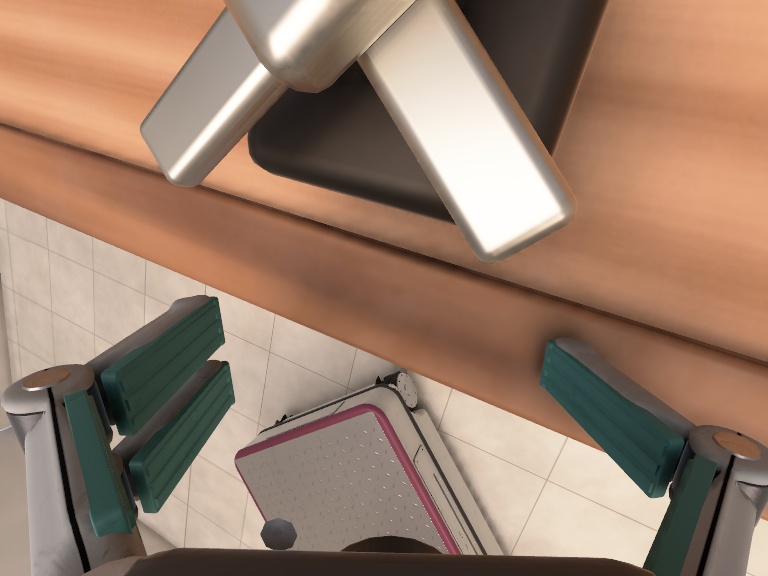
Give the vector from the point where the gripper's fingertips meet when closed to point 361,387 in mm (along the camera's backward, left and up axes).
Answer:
(-951, 71, -280)

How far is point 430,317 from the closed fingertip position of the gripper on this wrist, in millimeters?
24

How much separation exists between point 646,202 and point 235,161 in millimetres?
172

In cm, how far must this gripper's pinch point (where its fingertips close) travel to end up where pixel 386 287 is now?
3.0

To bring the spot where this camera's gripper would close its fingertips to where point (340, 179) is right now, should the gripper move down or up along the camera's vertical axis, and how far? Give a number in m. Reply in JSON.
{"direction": "up", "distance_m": 0.051}

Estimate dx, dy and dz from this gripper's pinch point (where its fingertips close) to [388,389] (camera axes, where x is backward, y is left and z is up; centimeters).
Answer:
(-75.2, -0.9, -22.9)

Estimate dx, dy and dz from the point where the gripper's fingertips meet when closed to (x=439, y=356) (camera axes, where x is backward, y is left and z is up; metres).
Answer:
(-0.015, -0.021, -0.004)

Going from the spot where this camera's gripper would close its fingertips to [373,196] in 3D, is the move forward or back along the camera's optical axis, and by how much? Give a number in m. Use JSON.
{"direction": "back", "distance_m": 0.042}

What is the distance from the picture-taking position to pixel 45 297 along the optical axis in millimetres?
1631

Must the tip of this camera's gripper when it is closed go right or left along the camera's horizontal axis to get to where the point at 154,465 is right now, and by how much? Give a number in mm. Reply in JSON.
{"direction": "left", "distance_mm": 62}

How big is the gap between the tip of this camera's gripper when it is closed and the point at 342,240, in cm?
5.3

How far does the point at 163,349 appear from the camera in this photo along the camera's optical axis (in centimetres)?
9.4

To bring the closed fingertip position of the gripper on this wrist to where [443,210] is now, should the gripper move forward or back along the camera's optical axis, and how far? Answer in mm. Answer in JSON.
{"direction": "back", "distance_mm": 49}

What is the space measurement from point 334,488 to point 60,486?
0.960 m

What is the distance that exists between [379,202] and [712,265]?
0.359 feet

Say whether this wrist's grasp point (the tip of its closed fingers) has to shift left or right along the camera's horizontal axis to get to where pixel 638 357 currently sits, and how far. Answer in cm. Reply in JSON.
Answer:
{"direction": "right", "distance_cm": 8.3}

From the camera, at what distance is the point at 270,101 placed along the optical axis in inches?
2.61

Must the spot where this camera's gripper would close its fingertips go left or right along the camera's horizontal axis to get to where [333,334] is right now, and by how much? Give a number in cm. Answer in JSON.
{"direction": "left", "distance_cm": 2.6}

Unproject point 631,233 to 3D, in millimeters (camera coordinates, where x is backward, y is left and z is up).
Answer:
(-119, -83, 18)

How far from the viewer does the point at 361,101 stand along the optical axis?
3.20 inches
